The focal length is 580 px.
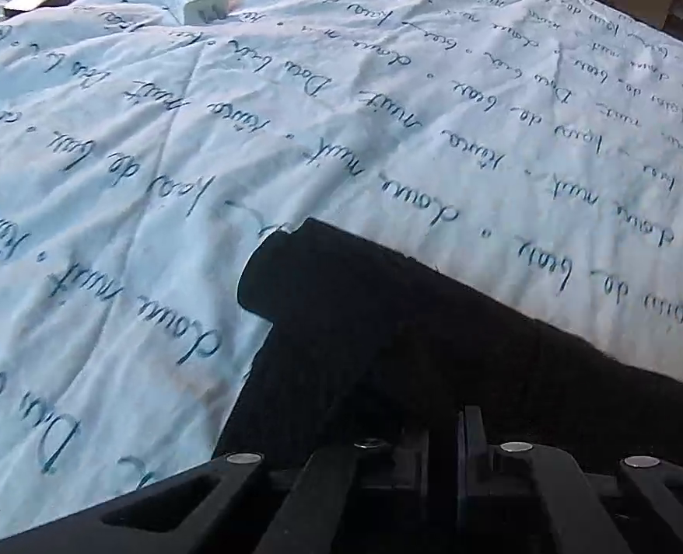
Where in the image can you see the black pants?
[423,322]

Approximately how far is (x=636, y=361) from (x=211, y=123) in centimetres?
26.8

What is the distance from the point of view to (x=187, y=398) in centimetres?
22.6

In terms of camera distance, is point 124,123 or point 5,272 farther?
point 124,123

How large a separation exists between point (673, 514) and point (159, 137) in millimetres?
310

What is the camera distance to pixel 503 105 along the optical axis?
1.294 ft

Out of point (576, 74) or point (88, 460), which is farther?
point (576, 74)

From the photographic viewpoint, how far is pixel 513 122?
38.0 cm

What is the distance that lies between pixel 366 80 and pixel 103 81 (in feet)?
0.58

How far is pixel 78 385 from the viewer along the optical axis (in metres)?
0.22

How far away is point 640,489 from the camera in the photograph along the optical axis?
0.08m

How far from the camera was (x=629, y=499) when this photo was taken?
7.9 centimetres

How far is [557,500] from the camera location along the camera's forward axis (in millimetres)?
76

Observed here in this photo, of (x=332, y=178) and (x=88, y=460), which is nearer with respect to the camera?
(x=88, y=460)

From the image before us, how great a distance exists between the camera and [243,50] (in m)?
0.38

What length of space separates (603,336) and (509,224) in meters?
0.08

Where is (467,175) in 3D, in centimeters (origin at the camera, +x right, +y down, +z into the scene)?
(7.3, -6.0, 33.5)

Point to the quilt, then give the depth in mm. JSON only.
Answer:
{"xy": [376, 136], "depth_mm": 341}

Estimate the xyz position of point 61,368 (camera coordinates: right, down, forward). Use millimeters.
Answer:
(-120, 38, 224)
